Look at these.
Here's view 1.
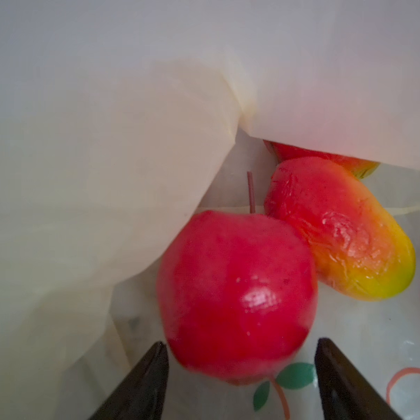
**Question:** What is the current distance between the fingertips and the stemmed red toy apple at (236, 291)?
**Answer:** 3.1 centimetres

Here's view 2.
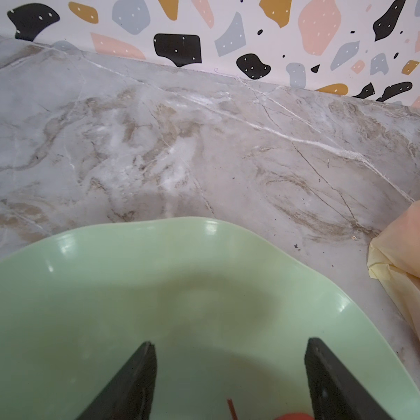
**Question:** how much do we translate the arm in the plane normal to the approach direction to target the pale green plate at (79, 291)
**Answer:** left 6.8 centimetres; up 1.3 centimetres

